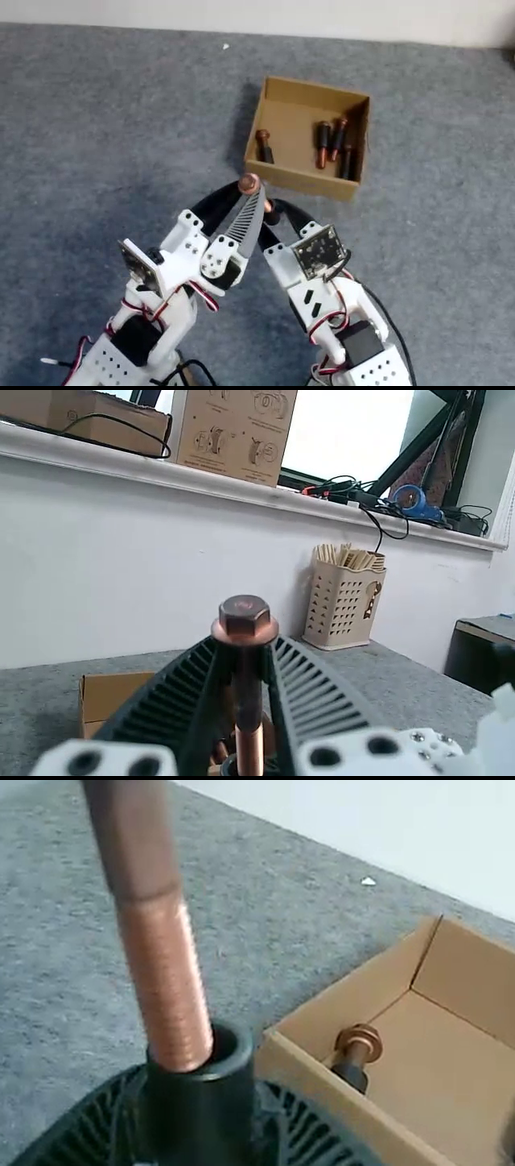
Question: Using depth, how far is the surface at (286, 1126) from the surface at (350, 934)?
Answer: 30 centimetres

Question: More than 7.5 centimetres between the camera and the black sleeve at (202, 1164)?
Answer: yes

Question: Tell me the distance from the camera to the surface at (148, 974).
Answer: 9 centimetres

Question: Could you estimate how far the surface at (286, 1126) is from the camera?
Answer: 11 centimetres

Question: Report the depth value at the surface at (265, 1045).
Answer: 24 centimetres

